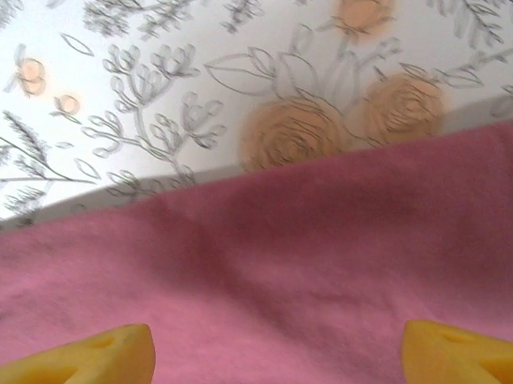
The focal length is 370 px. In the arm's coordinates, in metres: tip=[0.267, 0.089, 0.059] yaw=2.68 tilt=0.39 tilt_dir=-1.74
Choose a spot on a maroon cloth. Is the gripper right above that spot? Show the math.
Maroon cloth: pixel (275, 282)
Going straight down, the gripper lands at: (288, 294)
Offset right in the image ≈ -0.004 m
Offset up in the image ≈ 0.004 m
Image right, in the arm's axes = (cos(yaw), sin(yaw)) = (cos(2.68), sin(2.68)) = (-0.895, 0.445)
Image up, in the arm's axes = (-sin(yaw), cos(yaw)) = (-0.445, -0.895)
Move = offset right × image right + offset up × image up = -0.004 × (-0.895, 0.445) + 0.004 × (-0.445, -0.895) = (0.002, -0.005) m
New position = tip + move = (0.267, 0.089) + (0.002, -0.005) = (0.269, 0.084) m
Distance to move = √(0.002² + (-0.005)²) = 0.005 m
Lined up (within 0.02 m)? 0.005 < 0.02, so yes
